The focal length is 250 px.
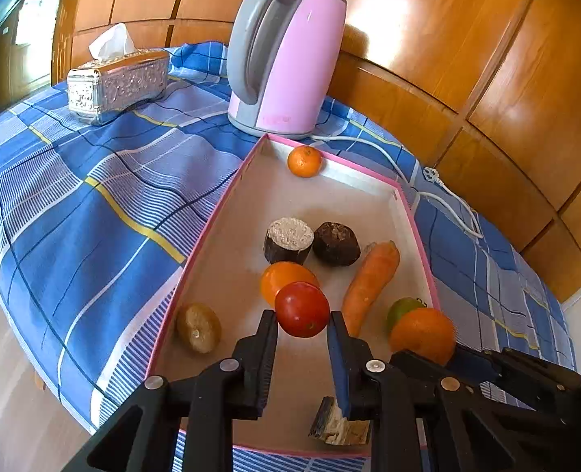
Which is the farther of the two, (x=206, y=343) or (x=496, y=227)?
(x=496, y=227)

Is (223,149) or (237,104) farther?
(237,104)

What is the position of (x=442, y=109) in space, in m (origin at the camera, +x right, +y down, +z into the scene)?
(0.304, -0.266, 0.393)

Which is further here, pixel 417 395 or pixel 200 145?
pixel 200 145

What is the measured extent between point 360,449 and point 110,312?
16.5 cm

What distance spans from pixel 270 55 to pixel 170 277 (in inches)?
10.68

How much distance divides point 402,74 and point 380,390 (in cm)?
52.6

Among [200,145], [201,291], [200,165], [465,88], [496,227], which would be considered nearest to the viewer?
[201,291]

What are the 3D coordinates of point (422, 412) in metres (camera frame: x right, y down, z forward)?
(0.042, 0.056, 0.056)

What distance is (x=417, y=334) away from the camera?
11.5 cm

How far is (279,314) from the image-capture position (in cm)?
10.9

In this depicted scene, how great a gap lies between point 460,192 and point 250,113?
0.472 metres

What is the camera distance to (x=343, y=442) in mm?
88

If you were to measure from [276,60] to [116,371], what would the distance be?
339 millimetres

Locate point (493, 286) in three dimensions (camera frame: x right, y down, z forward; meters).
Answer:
(0.324, 0.075, 0.295)

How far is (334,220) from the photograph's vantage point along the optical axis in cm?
25.0

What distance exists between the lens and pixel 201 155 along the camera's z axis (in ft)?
0.851

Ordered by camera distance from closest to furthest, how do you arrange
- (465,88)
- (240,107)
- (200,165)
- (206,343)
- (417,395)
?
(417,395)
(206,343)
(200,165)
(240,107)
(465,88)

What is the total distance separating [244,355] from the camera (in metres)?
0.083

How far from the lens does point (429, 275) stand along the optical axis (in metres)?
0.200

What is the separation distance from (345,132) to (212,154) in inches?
11.73

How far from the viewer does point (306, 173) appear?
0.274 m

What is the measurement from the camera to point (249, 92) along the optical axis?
0.272m
